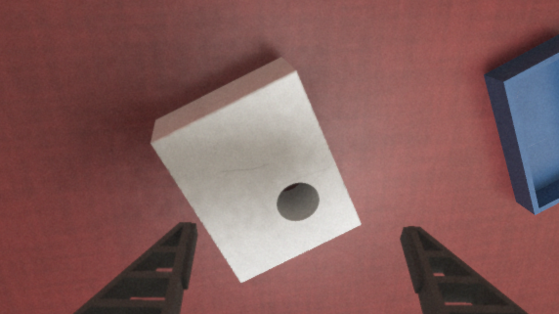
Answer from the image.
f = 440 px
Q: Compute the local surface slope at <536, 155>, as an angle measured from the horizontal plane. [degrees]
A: 0
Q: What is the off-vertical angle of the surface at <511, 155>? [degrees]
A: 0
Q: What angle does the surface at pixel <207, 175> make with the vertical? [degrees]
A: 90
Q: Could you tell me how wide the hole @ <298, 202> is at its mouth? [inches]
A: 0.7
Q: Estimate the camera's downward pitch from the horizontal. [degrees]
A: 65
